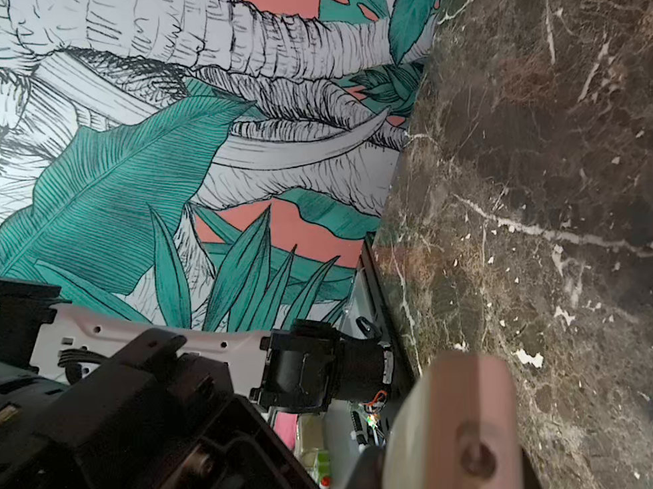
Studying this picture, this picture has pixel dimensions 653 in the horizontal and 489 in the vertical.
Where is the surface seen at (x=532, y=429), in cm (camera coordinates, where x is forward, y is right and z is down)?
(27.3, 13.3, 11.2)

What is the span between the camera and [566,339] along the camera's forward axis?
252 mm

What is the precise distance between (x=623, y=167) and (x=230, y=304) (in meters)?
0.734

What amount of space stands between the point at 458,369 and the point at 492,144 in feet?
1.184

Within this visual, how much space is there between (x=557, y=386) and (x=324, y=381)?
0.293 metres

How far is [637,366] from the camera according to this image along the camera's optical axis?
19.8 cm

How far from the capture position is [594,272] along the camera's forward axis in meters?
0.237

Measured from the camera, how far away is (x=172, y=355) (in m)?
0.176

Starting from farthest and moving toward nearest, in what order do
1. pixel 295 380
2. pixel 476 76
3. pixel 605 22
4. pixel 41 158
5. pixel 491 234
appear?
pixel 41 158 > pixel 295 380 > pixel 476 76 > pixel 491 234 > pixel 605 22

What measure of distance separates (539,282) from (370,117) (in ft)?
1.693

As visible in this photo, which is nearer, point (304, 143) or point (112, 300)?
point (304, 143)

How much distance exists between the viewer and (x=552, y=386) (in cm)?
26.0

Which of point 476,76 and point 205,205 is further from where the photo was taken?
point 205,205

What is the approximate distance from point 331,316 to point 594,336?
680 millimetres

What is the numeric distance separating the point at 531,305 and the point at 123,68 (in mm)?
652

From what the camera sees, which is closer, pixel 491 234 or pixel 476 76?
pixel 491 234

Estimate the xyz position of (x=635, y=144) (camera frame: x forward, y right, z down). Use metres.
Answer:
(0.217, 0.173, -0.052)

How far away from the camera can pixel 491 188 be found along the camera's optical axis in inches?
14.87

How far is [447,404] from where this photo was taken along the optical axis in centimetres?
7.0

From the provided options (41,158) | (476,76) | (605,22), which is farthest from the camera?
(41,158)

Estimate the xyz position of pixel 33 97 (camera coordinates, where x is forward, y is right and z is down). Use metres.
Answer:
(0.723, -0.386, -0.194)

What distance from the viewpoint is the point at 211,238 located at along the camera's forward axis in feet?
2.679

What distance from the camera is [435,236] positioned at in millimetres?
495
